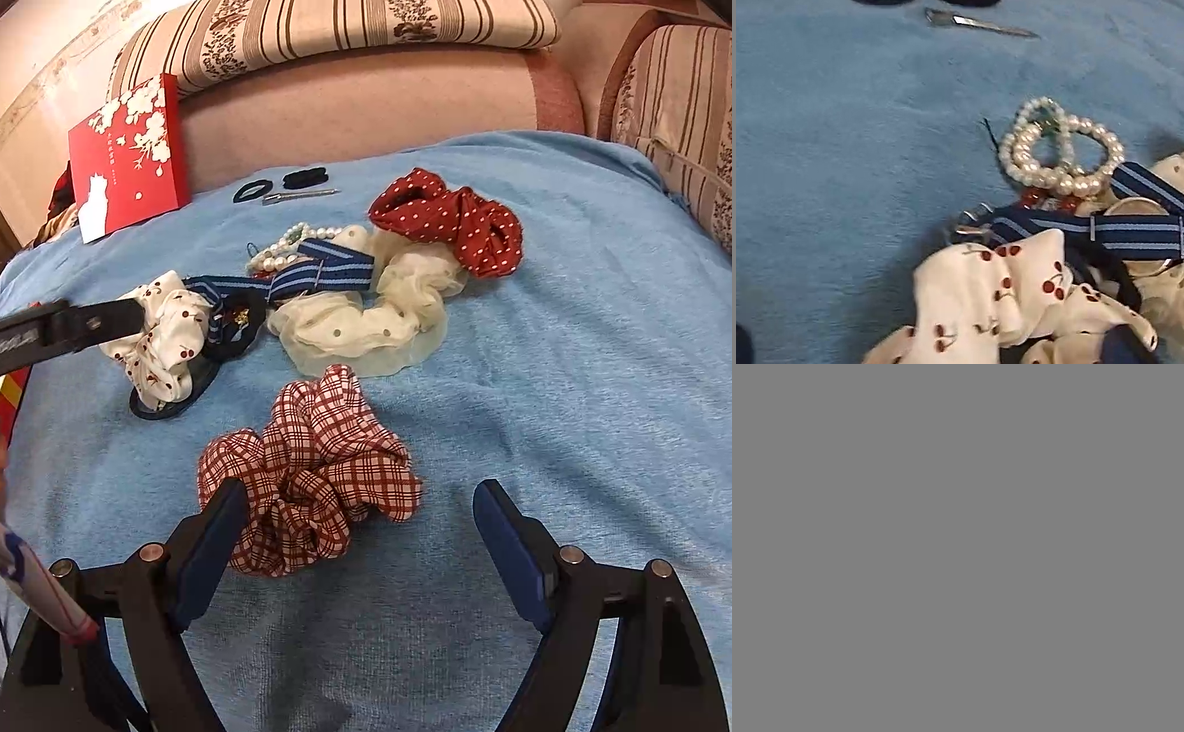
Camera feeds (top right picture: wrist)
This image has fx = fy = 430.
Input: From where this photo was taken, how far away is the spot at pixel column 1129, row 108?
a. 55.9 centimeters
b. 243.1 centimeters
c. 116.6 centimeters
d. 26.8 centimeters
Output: d
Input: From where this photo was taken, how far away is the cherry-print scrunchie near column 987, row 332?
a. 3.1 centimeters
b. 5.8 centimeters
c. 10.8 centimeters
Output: c
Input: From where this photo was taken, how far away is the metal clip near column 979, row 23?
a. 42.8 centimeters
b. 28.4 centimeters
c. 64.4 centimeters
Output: b
